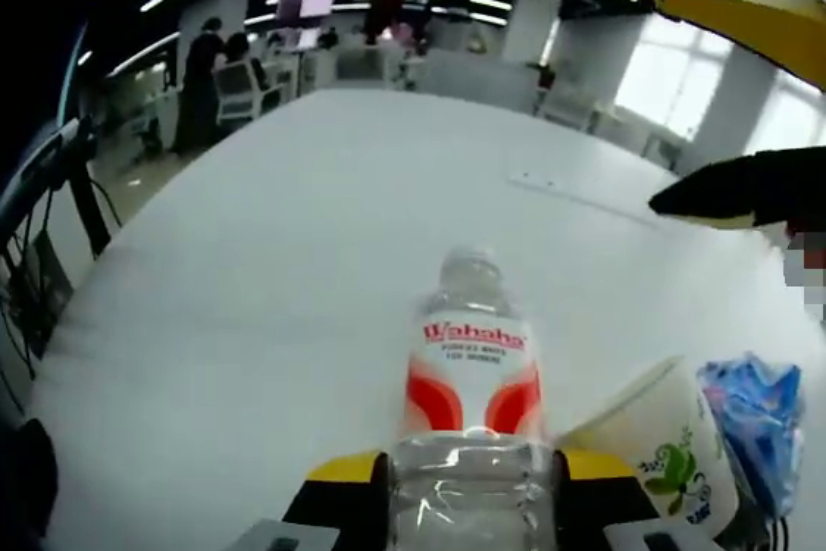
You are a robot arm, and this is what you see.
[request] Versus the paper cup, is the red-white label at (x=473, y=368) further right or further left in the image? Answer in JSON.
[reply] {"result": "left"}
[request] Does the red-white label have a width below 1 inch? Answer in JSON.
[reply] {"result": false}
